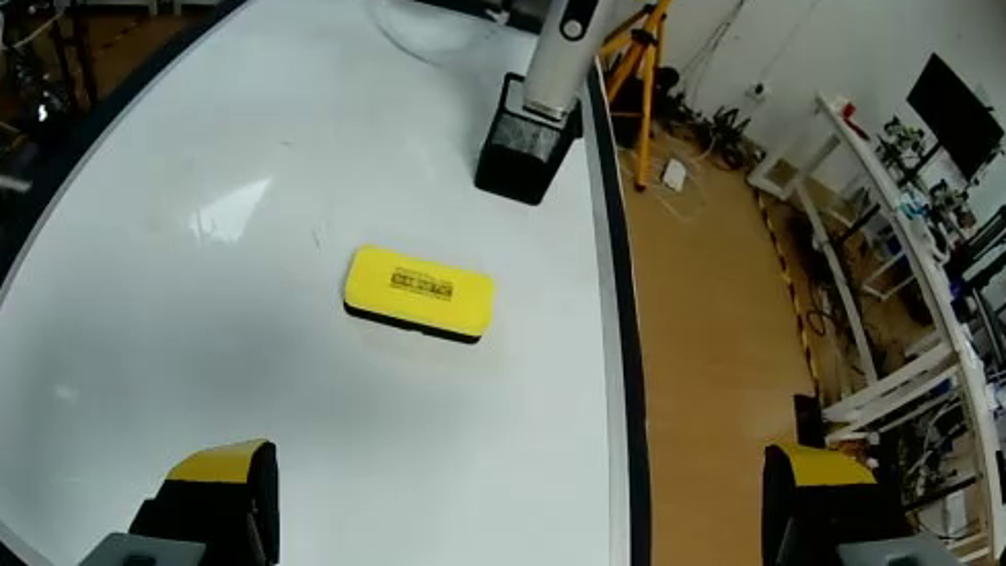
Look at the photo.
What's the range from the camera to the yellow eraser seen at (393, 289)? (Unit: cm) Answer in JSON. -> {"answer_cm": 30.4}
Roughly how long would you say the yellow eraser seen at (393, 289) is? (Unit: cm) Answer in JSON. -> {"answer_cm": 10.7}
